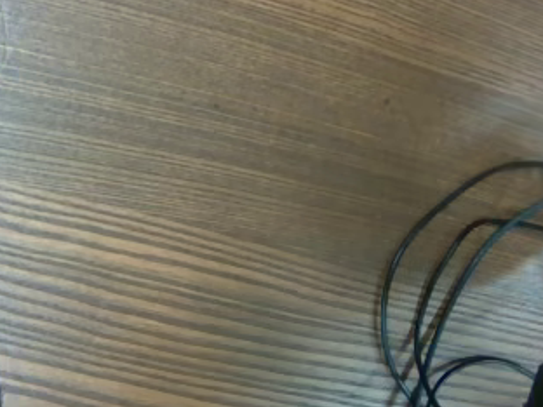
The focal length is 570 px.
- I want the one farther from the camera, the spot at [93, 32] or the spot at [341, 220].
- the spot at [341, 220]
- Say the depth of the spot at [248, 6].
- approx. 0.289 m
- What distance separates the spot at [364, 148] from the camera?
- approx. 0.318 m
